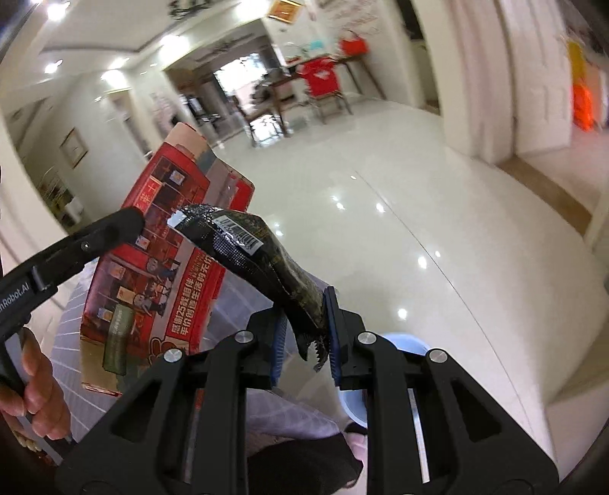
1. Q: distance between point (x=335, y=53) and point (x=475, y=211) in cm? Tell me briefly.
About 350 centimetres, straight-line.
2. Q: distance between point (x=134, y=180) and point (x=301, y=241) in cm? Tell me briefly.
About 276 centimetres, straight-line.
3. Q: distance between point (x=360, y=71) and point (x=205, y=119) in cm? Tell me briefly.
About 321 centimetres, straight-line.
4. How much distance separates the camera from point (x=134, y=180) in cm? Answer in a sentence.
It's 253 centimetres away.
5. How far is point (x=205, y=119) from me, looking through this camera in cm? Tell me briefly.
Roughly 413 centimetres.
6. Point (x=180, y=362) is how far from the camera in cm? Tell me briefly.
6 centimetres, roughly.
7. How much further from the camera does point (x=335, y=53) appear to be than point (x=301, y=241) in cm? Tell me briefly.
About 171 centimetres further away.
